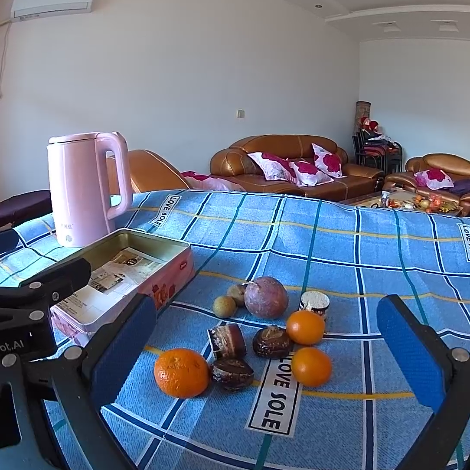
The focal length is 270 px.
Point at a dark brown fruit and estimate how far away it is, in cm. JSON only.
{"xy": [271, 341], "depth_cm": 22.9}
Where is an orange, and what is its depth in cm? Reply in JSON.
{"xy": [181, 371], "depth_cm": 17.7}
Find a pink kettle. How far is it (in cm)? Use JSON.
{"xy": [78, 177], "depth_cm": 40.4}
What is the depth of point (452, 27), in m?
2.333
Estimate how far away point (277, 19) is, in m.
2.734
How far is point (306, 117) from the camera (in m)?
3.488
